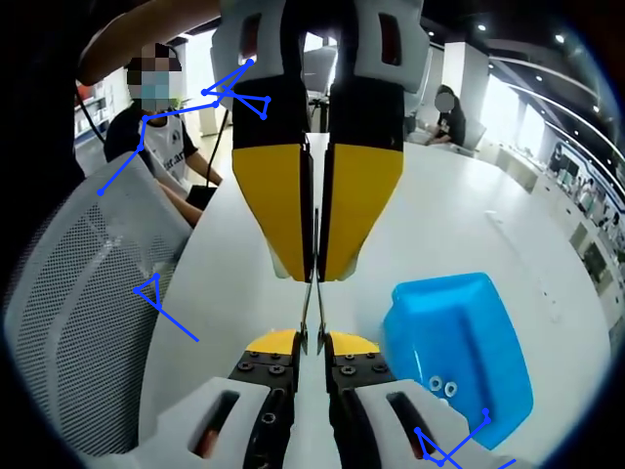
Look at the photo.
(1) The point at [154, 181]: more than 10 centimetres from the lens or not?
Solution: Yes.
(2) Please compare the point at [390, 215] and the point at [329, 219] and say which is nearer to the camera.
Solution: The point at [329, 219].
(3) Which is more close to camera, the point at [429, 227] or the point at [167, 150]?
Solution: The point at [429, 227].
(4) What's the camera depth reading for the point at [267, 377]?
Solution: 6.2 centimetres.
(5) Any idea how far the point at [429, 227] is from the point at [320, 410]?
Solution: 29.2 centimetres.
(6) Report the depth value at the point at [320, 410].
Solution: 12.1 centimetres.
